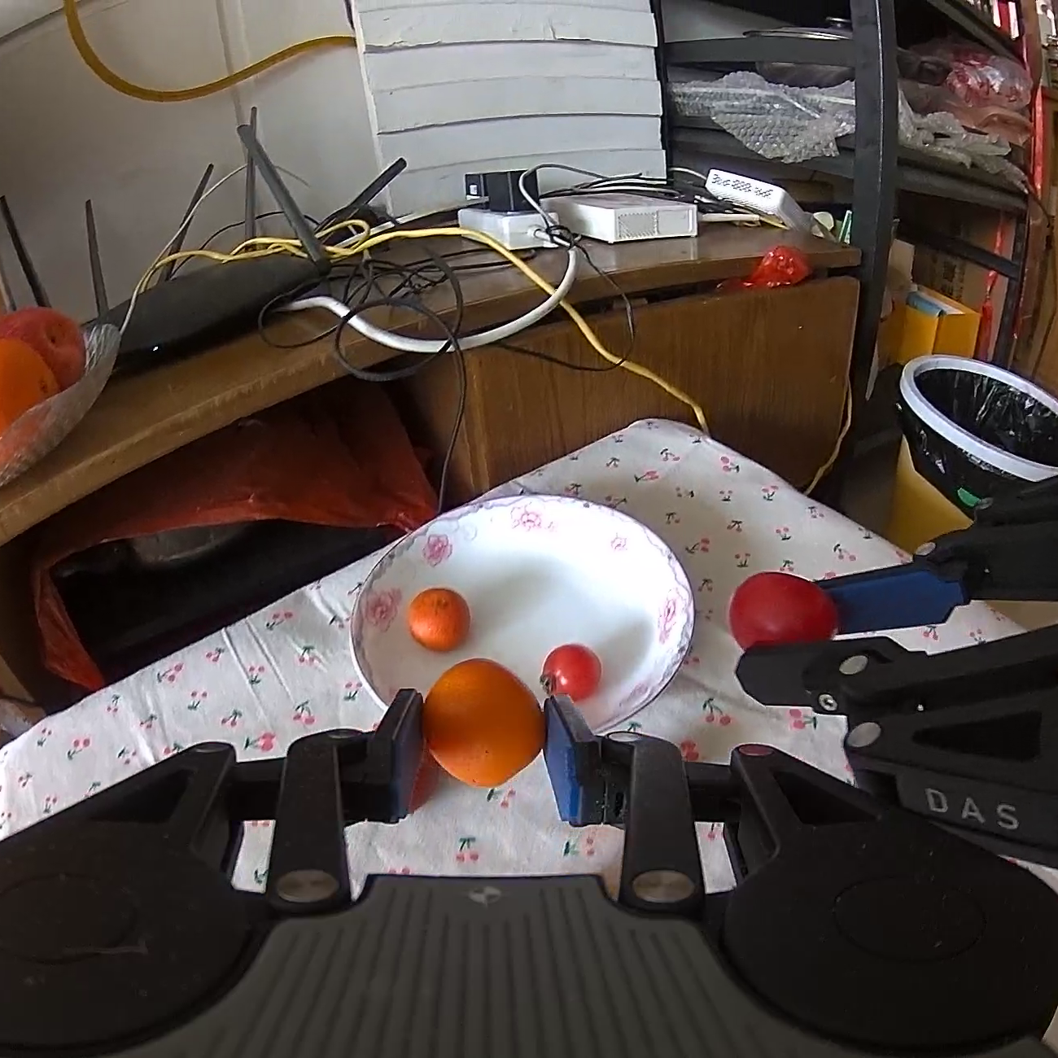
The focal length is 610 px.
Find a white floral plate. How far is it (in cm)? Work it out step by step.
Pixel: (549, 570)
Endpoints: (362, 587), (693, 627)
Size in pixels = √((693 - 362)² + (627 - 587)²) = 333 px
True size ≈ 18.5 cm
Distance from the camera = focal length × true size / size in pixels = 610 × 18.5 / 333 = 33.9 cm
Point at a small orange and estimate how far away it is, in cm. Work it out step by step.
Pixel: (481, 721)
Endpoints: (437, 680), (524, 767)
Size in pixels = √((524 - 437)² + (767 - 680)²) = 123 px
True size ≈ 3.0 cm
Distance from the camera = focal length × true size / size in pixels = 610 × 3.0 / 123 = 14.9 cm
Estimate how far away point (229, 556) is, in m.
0.473
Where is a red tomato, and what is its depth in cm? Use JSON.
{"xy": [775, 608], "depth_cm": 15.8}
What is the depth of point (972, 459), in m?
0.419
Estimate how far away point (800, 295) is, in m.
0.465
